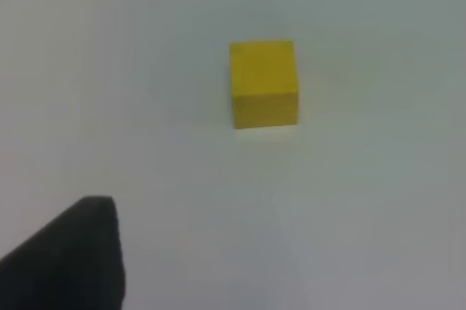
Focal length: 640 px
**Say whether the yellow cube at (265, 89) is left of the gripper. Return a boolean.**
true

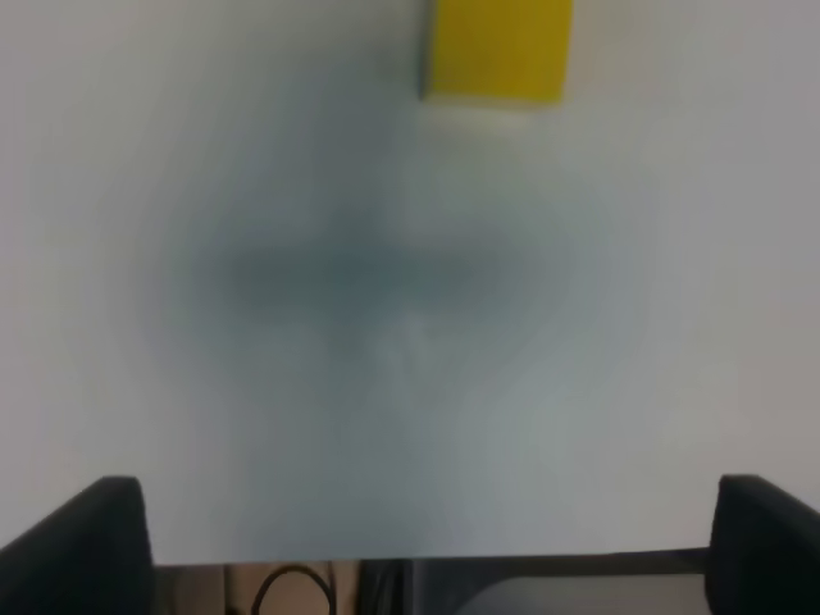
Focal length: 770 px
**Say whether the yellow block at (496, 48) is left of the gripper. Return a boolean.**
false

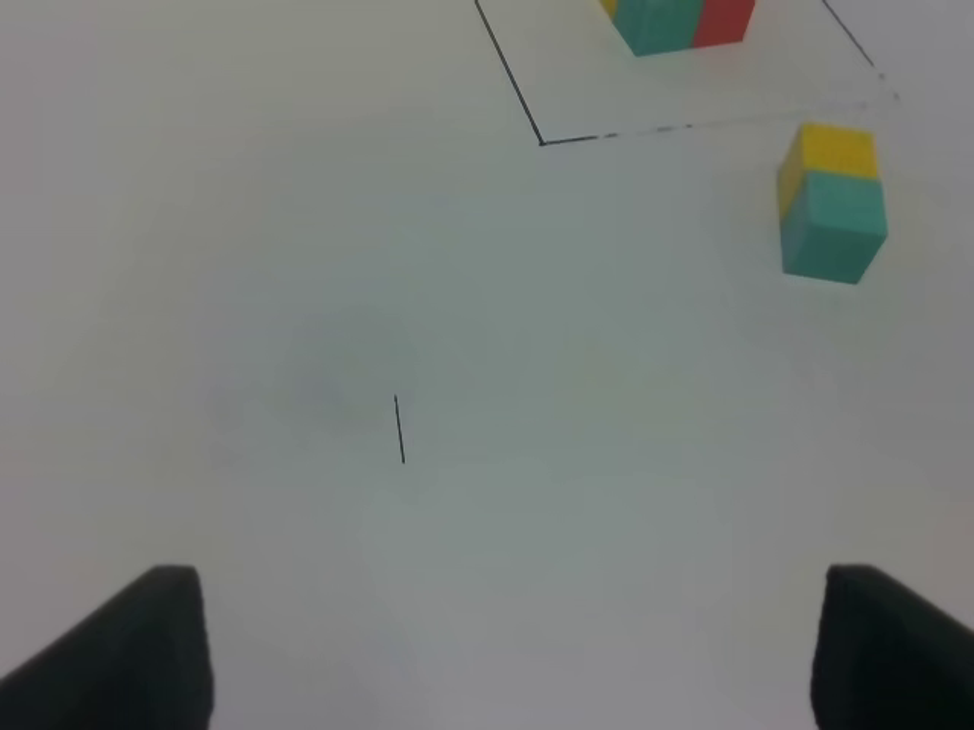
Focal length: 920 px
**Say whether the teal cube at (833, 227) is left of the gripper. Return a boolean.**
false

